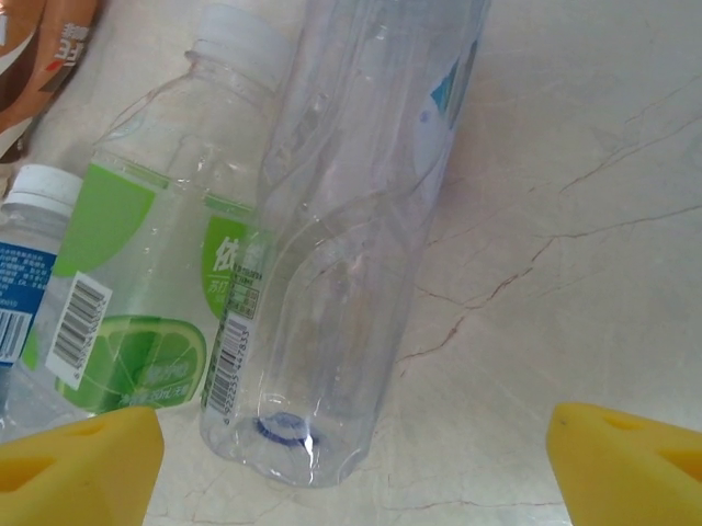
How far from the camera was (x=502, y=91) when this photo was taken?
5.86 inches

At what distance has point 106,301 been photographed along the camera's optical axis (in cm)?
13.2

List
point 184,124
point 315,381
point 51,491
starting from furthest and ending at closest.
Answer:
point 184,124 → point 315,381 → point 51,491

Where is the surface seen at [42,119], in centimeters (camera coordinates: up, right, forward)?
(7.9, -16.6, 23.4)

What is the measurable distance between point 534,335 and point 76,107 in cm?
24.7

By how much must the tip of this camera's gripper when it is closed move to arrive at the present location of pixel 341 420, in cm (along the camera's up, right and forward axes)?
(-1.0, -0.3, 3.1)

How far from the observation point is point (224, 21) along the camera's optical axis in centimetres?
14.3

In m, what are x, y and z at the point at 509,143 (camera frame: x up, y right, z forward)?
(0.042, 0.056, 0.147)

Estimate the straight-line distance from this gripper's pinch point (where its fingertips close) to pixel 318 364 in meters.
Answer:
0.02

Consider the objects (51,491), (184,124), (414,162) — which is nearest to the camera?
(51,491)

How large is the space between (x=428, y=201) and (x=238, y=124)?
0.07 meters

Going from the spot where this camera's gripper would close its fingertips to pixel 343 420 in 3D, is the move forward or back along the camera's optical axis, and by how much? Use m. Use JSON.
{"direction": "forward", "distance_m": 0.032}

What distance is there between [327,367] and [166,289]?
5.9cm

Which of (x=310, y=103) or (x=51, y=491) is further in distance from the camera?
(x=310, y=103)

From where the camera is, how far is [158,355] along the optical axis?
0.14 m

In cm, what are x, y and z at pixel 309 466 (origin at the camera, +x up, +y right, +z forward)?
(-5.7, -1.0, 12.1)

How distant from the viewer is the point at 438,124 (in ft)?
0.51

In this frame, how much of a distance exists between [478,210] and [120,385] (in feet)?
0.43

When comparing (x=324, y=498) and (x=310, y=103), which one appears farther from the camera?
(x=324, y=498)

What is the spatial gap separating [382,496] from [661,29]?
180 millimetres

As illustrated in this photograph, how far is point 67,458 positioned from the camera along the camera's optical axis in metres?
0.07

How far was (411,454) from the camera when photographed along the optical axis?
152 mm

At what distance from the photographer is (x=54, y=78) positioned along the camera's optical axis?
0.21m

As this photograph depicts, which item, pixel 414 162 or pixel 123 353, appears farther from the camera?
pixel 414 162

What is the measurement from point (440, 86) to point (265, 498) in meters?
0.17

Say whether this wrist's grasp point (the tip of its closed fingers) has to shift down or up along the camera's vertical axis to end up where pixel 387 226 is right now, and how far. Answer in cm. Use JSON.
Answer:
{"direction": "up", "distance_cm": 4.6}

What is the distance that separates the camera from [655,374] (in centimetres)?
12.7
